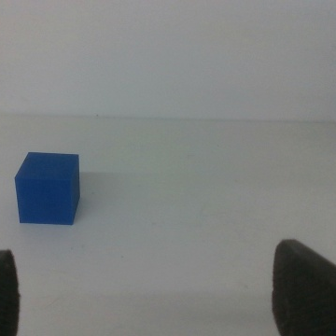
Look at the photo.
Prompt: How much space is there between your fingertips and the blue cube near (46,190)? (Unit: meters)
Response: Distance is 0.284 meters.

